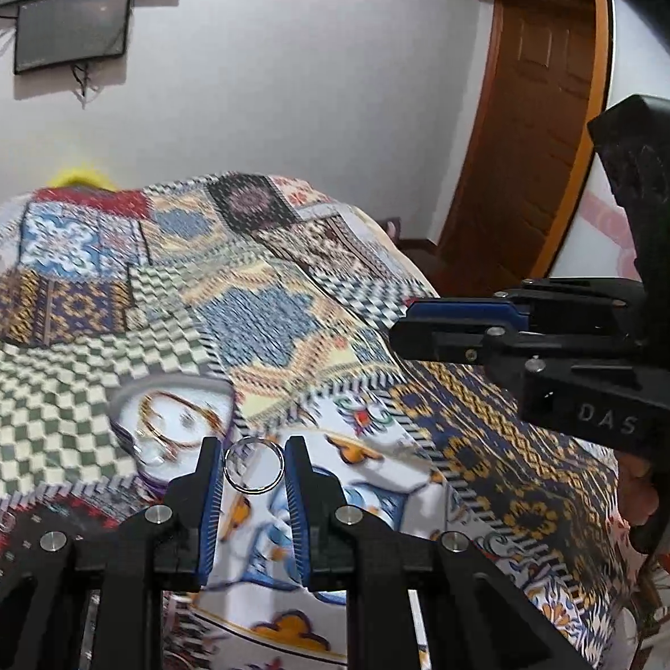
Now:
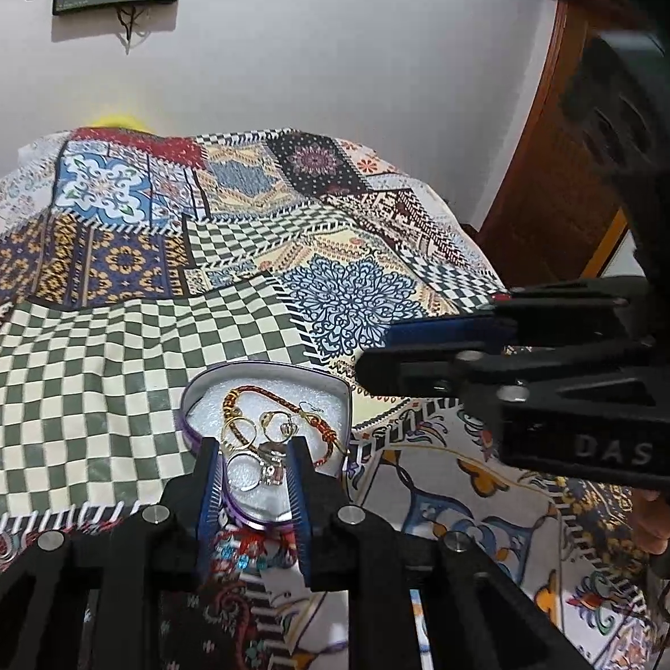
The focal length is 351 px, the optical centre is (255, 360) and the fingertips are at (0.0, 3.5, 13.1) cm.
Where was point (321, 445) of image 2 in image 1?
[209, 432]
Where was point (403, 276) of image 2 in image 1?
[304, 295]
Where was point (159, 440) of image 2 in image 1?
[97, 437]
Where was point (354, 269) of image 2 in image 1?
[262, 295]
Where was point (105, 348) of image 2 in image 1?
[59, 374]
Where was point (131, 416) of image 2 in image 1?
[77, 422]
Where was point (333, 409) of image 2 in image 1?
[223, 405]
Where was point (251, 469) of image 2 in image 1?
[157, 451]
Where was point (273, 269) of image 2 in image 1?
[194, 302]
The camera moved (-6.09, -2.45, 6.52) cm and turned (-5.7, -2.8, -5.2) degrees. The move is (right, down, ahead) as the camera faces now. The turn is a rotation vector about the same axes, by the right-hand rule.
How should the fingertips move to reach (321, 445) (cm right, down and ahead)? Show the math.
Same point in image 1: (209, 432)
Lens distortion: small
Without the rotation = (209, 432) rotated by (5.7, 2.8, 5.2) degrees = (222, 392)
Parallax in x = 222 − 321 = -99 px
Pixels from centre = 222 − 255 = -33 px
Depth = (focal length × move right − pixels from centre × move ahead) / parallax = (351 × (-6.09) − (-33) × 6.52) / (-99) = (-2137.59 − (-215.16)) / (-99) = -1922.43 / (-99) = 19.4 cm
Right of the camera ≈ 3.8 cm
Down from the camera ≈ 4.9 cm
From the fingertips = (right, down, depth) − fingertips = (3.8, 4.9, 19.4) − (0.0, 3.5, 13.1) = (3.8, 1.4, 6.3) cm
Between the fingers? no
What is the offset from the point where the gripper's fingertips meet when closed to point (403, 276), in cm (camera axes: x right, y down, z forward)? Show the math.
Same point in image 1: (304, 295)
Lens distortion: too large to triangulate
Estimated depth ≈ 30.8 cm
Right of the camera ≈ 14.1 cm
Down from the camera ≈ -8.1 cm
From the fingertips = (right, down, depth) − fingertips = (14.1, -8.1, 30.8) − (0.0, 3.5, 13.1) = (14.1, -11.6, 17.7) cm
Between the fingers? no
